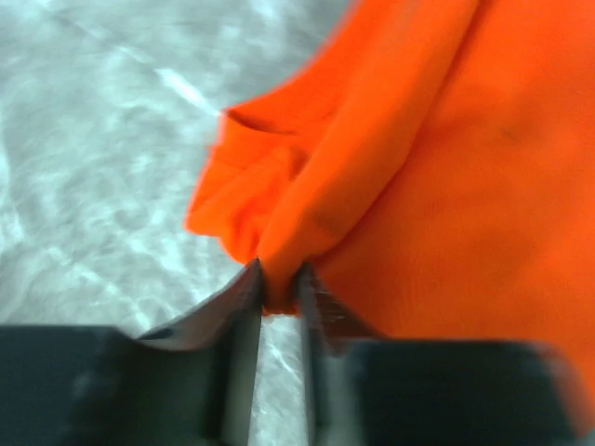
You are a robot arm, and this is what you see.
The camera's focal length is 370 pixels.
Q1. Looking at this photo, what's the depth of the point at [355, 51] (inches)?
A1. About 6.8in.

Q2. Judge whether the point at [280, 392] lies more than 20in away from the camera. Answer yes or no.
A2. no

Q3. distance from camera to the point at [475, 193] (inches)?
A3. Roughly 6.5in.

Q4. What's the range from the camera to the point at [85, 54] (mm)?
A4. 213mm or so.

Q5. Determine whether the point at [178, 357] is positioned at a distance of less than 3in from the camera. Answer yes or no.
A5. yes

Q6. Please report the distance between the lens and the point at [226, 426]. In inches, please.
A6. Its depth is about 2.8in.

